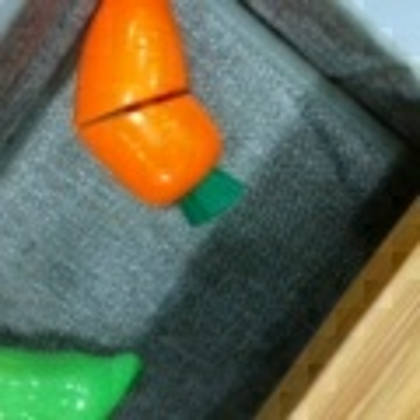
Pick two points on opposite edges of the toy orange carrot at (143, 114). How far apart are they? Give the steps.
Actual size ≈ 3.2 cm
Opposite edges: (85, 137), (189, 97)
Apparent size = √((189 − 85)² + (137 − 97)²) = 111 px
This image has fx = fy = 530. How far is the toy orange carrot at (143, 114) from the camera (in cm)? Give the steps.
Distance from the camera = focal length × actual size / apparent size = 530 × 3.2 / 111 = 15.3 cm
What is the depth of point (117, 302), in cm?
19.3
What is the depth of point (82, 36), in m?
0.162
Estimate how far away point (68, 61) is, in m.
0.166
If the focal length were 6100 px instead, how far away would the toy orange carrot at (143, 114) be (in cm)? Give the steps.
Distance from the camera = focal length × actual size / apparent size = 6100 × 3.2 / 111 = 175.9 cm
